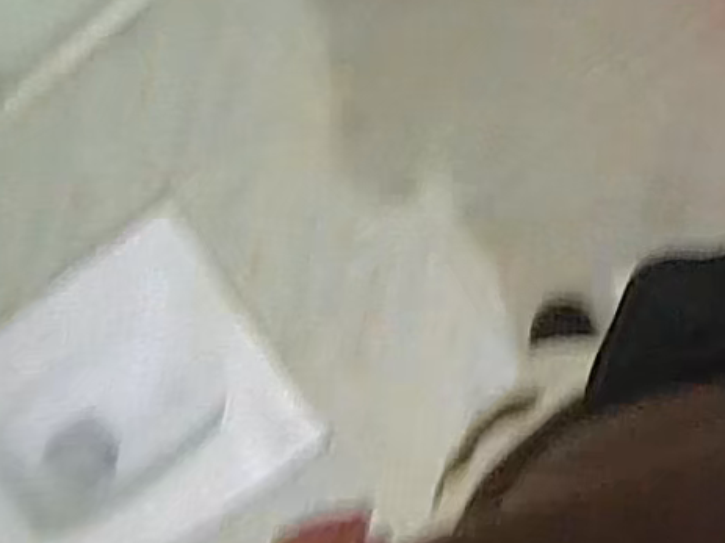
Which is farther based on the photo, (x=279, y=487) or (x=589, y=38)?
(x=279, y=487)

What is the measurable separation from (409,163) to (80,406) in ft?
2.379

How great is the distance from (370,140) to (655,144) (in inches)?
16.29

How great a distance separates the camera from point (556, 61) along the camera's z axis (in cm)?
127.0

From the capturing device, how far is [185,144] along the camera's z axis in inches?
56.93

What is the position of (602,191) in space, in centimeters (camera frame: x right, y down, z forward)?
(34.7, -11.5, 128.7)

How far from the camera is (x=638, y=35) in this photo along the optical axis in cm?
123.0

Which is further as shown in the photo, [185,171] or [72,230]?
[72,230]

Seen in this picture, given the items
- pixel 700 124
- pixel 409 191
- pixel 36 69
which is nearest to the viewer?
pixel 700 124

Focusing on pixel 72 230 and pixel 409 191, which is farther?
pixel 72 230

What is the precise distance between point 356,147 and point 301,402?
38.6 centimetres

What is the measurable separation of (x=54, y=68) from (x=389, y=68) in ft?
1.769

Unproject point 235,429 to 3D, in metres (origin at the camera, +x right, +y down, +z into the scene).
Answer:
(-0.179, 0.231, 1.420)

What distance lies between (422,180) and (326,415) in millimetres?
375

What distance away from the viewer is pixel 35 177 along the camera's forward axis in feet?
5.223

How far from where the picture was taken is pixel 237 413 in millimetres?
1422

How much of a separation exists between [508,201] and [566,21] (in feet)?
0.896

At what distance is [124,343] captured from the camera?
165.3cm

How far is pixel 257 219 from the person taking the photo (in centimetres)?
137.7

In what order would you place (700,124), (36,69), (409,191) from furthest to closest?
(36,69)
(409,191)
(700,124)

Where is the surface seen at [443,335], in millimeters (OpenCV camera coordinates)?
(122, 94, 1356)

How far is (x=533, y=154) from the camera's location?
51.36 inches

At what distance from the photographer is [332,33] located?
1308 mm
